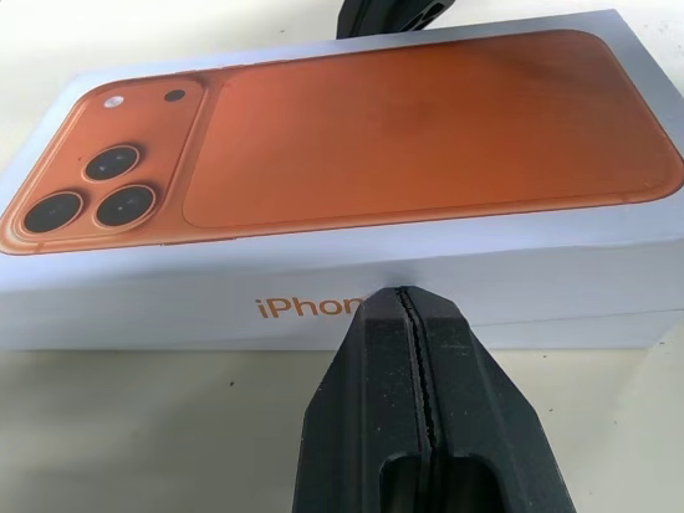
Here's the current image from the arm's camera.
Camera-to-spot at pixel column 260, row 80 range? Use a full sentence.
The spot at pixel column 260, row 80 lies at roughly 5.4 inches from the camera.

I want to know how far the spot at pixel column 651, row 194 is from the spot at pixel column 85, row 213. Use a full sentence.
The distance of the spot at pixel column 651, row 194 from the spot at pixel column 85, row 213 is about 4.8 inches.

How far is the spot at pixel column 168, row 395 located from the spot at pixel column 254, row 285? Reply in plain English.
Straight-line distance, the spot at pixel column 168, row 395 to the spot at pixel column 254, row 285: 1.8 inches.

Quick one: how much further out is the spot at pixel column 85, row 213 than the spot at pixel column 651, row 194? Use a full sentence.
The distance from the camera to the spot at pixel column 85, row 213 exceeds that to the spot at pixel column 651, row 194 by 0.9 inches.

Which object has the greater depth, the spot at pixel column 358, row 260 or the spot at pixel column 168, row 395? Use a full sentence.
Of the pair the spot at pixel column 358, row 260 and the spot at pixel column 168, row 395, the one farther out is the spot at pixel column 168, row 395.

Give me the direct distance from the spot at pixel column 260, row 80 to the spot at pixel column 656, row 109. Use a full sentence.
The segment joining the spot at pixel column 260, row 80 and the spot at pixel column 656, row 109 has a length of 3.9 inches.

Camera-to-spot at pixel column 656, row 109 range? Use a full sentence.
The depth of the spot at pixel column 656, row 109 is 4.3 inches.

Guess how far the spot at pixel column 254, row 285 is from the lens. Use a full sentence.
In camera coordinates, the spot at pixel column 254, row 285 has a depth of 3.9 inches.

